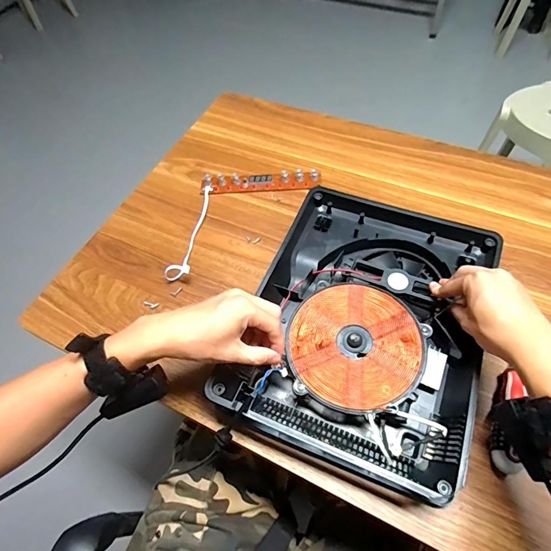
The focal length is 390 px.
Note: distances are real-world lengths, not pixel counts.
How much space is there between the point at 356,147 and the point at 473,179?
0.678ft

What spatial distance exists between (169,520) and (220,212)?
47.1cm

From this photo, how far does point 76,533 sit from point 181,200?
0.490 meters

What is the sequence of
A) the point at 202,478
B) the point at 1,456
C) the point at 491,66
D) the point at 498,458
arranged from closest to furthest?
the point at 1,456 < the point at 498,458 < the point at 202,478 < the point at 491,66

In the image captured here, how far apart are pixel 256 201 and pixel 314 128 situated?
0.690 ft

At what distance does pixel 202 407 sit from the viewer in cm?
48.3

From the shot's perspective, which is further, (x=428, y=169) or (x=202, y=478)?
(x=428, y=169)

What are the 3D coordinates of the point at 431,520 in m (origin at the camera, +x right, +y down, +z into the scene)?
(0.161, 0.253, 0.404)

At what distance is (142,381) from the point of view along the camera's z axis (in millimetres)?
421

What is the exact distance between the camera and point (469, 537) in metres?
0.390

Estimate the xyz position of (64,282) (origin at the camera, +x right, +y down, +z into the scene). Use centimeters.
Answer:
(-32.0, 1.0, 59.2)

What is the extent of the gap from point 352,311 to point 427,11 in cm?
253.2

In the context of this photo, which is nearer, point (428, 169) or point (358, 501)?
point (358, 501)

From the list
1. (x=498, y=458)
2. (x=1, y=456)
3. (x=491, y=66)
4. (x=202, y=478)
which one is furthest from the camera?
(x=491, y=66)

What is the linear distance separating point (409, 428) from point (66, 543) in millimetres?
442

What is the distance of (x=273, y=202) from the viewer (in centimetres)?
64.9

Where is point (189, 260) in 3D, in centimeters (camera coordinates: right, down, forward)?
(-13.2, -2.3, 59.4)

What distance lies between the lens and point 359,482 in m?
0.422

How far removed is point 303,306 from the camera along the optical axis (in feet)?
1.571

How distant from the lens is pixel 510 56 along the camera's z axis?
2140 millimetres

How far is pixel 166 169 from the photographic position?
71.1 centimetres

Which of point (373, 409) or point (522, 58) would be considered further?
point (522, 58)

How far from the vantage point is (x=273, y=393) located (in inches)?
18.37
